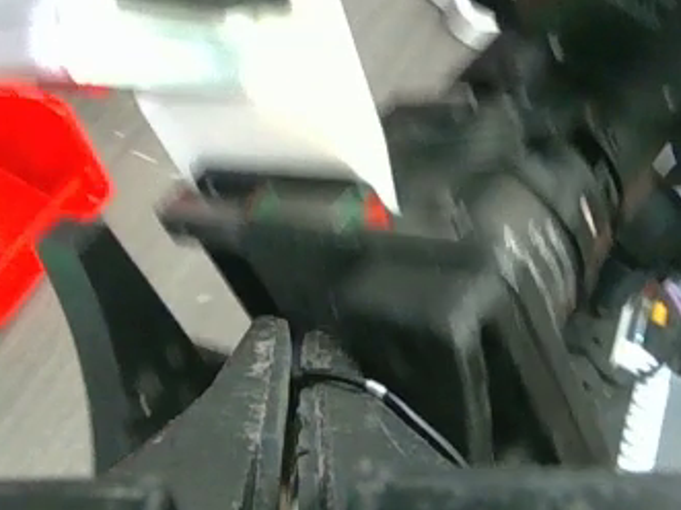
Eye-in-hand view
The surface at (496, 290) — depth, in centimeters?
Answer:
I'd estimate 12.7 centimeters.
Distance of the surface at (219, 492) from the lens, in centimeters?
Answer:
Roughly 7.7 centimeters from the viewpoint.
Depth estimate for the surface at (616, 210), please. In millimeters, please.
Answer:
Roughly 207 millimeters.
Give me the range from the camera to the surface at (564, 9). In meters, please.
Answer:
I'd say 0.182 meters.
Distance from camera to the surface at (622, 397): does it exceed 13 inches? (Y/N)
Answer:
Y
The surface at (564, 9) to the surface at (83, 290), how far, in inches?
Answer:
Straight line: 4.6 inches.
